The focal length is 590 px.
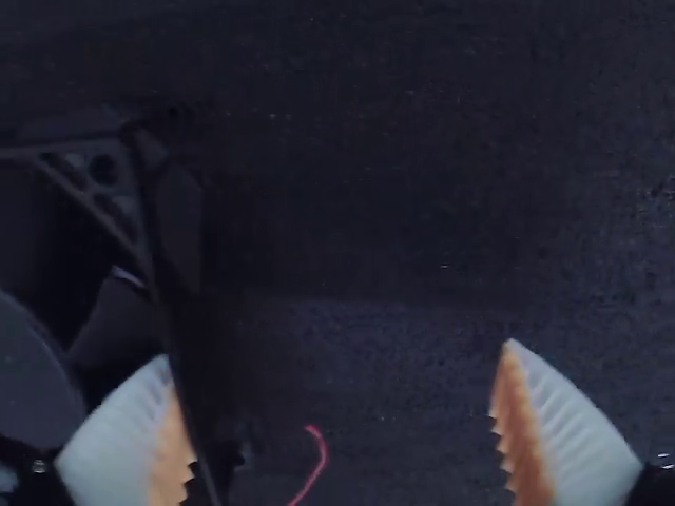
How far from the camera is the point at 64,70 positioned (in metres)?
0.10

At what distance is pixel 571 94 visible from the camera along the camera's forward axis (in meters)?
0.09

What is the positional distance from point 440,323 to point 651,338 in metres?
0.05

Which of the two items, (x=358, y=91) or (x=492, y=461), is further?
(x=492, y=461)

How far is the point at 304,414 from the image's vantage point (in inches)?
5.14

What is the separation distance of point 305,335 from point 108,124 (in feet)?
0.20

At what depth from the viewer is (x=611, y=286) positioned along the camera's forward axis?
0.11m

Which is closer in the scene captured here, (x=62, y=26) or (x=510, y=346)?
(x=62, y=26)

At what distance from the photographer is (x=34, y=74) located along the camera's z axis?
0.320 ft

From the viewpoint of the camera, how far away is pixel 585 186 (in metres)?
0.10

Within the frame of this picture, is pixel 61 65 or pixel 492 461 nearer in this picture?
pixel 61 65

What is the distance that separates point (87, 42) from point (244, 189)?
4.5 centimetres

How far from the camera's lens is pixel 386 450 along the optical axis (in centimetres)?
13.4

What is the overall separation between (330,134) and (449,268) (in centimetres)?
3.4

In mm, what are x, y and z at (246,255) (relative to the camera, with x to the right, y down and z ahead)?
(-19, -2, 113)

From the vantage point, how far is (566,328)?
0.377ft

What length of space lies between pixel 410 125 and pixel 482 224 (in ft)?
0.07

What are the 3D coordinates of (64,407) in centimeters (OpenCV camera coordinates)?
(-5.5, 2.8, 9.7)

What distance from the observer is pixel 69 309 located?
93mm

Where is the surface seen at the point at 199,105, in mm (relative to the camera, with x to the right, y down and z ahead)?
(-27, -29, 100)

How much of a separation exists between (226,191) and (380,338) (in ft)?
0.14
